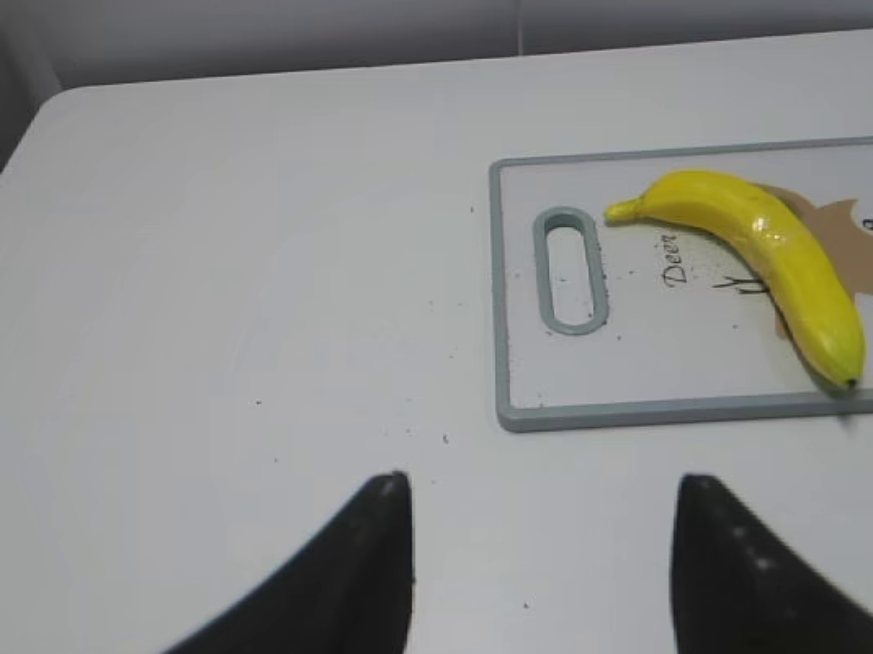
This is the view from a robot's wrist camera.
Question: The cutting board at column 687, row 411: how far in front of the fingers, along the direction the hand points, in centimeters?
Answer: Roughly 26.0cm.

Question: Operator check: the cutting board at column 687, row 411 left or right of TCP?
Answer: Pretty sure it's right.

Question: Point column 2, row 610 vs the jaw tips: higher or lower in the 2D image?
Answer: Point column 2, row 610 is lower in the 2D image.

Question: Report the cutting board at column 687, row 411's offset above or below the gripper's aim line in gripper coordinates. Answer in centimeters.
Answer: Go 11.7cm down.

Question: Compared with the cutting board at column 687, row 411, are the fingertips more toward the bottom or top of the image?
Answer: The fingertips are closer to the bottom edge than the cutting board at column 687, row 411.

